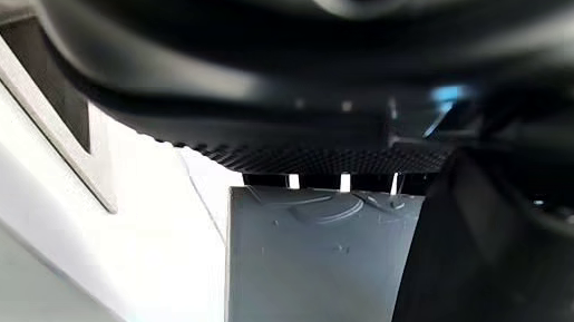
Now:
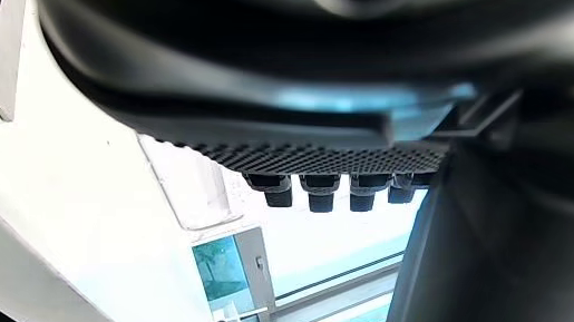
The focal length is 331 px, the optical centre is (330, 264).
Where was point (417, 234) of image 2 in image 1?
on the gripper
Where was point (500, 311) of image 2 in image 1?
on the gripper
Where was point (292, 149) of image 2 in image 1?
on the gripper
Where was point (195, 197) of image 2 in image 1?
hidden
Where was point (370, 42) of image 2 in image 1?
on the gripper
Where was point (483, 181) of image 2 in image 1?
on the gripper
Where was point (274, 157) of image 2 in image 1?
on the gripper
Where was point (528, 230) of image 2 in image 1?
on the gripper
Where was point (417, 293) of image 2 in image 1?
moved
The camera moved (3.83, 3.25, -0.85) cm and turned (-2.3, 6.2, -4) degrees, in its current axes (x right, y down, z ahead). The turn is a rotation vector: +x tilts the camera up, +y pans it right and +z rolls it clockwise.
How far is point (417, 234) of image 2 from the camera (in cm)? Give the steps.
Match in image 1: it moves with the camera, so can't triangulate
Depth ≈ 6.5 cm
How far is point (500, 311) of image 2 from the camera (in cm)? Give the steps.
Match in image 1: it moves with the camera, so can't triangulate
Depth ≈ 5.0 cm
